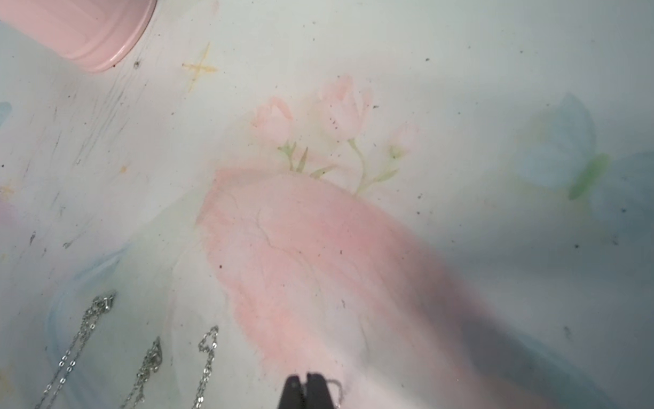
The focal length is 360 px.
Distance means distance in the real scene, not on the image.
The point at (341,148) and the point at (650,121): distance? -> around 10.4 cm
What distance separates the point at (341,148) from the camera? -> around 16.2 cm
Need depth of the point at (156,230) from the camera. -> around 19.4 cm
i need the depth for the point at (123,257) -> around 19.9 cm
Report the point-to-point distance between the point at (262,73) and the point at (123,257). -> around 12.6 cm
